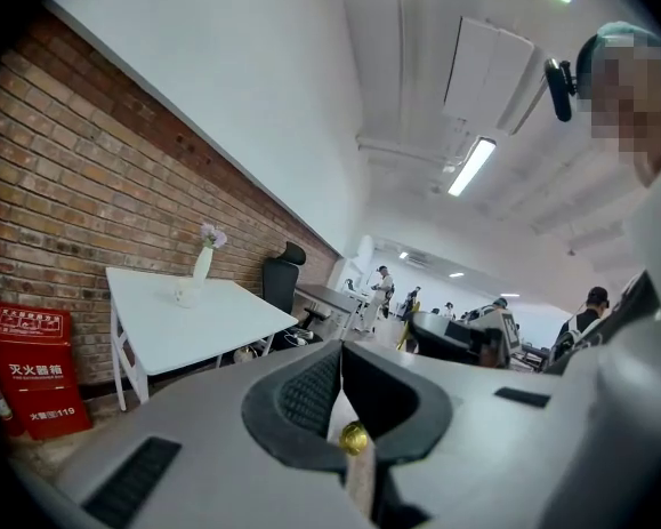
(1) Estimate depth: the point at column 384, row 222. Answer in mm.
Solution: It's 3590 mm away.
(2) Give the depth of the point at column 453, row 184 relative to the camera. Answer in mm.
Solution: 2091 mm from the camera.
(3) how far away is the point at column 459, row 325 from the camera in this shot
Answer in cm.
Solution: I'd estimate 16.9 cm.
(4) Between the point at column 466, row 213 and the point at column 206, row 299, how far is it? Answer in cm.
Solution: They're about 445.0 cm apart.
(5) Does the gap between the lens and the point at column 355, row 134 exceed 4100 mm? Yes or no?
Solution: No.
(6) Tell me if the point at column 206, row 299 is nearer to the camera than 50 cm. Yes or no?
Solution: No.
